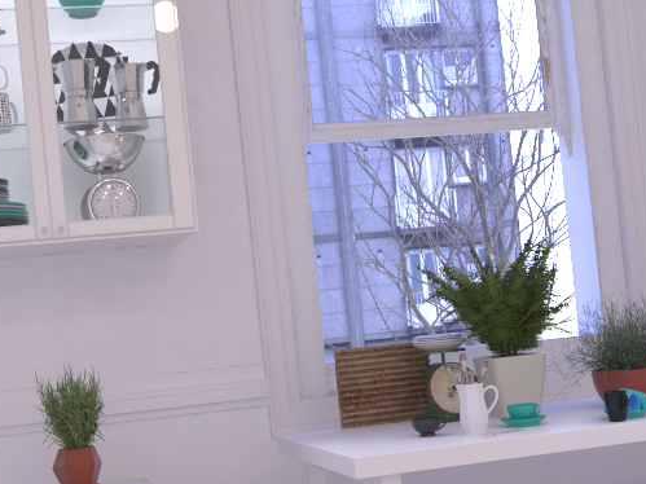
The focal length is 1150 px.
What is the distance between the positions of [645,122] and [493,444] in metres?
1.77

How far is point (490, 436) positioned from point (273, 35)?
5.30 ft

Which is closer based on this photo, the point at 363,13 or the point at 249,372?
the point at 249,372

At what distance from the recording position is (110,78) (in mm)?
3222

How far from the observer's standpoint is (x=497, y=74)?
4171 mm

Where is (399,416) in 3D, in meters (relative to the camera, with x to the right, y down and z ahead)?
(0.23, 0.53, 3.46)

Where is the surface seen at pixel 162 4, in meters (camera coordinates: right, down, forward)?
(-0.46, -0.67, 3.29)

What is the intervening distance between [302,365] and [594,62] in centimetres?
151

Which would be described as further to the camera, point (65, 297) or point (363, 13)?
point (363, 13)

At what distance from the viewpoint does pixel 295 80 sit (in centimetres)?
383

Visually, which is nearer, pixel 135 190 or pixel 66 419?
pixel 66 419

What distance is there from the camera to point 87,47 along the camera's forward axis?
3210 millimetres

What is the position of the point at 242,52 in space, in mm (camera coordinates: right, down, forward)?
(-261, -611, 3742)

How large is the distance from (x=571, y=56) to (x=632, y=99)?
26cm

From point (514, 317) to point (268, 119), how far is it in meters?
1.05

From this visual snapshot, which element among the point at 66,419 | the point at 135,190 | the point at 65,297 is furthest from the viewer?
the point at 65,297

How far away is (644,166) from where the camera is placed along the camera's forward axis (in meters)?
4.12

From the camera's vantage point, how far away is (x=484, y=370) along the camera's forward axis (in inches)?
117

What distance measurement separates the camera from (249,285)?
12.1 feet

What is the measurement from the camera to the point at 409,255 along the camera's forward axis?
7.43 metres

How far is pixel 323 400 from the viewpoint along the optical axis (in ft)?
12.2

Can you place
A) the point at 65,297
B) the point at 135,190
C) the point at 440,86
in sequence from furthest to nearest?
the point at 440,86, the point at 65,297, the point at 135,190

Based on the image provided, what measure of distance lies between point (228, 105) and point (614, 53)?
1.40 meters
